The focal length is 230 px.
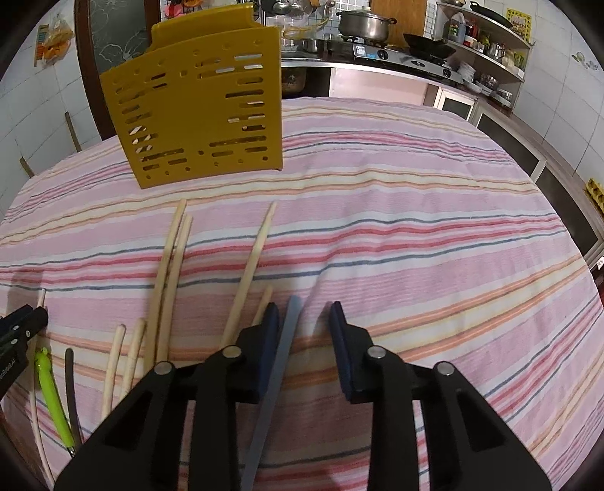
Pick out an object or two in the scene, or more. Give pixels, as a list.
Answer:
- grey stick (277, 373)

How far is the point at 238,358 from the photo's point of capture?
0.245 feet

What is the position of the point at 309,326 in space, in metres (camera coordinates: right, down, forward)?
(0.004, 0.042, 0.121)

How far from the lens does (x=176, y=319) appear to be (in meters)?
0.12

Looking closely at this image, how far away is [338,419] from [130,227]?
0.20m

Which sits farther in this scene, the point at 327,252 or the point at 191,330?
the point at 327,252

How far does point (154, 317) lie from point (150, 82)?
17.2cm

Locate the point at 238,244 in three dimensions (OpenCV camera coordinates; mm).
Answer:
(-43, -2, 150)

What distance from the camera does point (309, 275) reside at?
0.456 ft

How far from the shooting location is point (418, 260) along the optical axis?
0.479 ft

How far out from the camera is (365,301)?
0.422 feet

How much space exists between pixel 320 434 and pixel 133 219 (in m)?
0.21

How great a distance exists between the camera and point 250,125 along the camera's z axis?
170 mm

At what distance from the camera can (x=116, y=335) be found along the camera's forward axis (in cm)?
10.6

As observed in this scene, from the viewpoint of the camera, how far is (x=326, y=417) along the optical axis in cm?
9.2

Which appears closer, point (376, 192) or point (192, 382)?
point (192, 382)

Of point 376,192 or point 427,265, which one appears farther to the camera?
point 376,192

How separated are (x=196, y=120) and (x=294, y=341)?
178 mm
